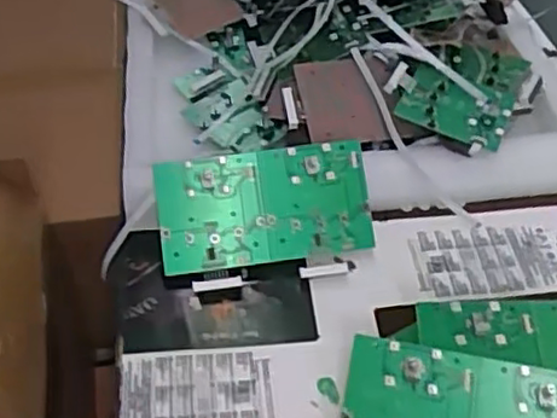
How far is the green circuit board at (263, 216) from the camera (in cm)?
55.1
